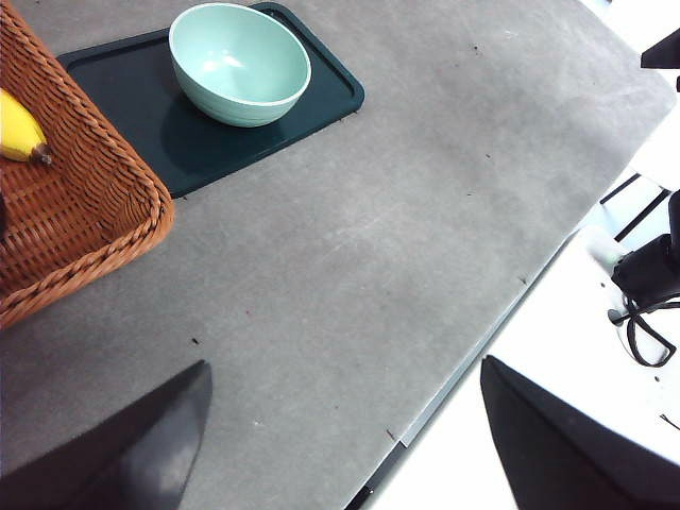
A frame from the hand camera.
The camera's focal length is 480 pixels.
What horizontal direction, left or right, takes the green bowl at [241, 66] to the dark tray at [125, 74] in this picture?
left
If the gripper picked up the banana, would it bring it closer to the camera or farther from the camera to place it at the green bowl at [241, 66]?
farther
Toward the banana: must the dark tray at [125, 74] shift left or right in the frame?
left
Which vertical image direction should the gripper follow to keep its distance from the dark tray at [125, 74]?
down
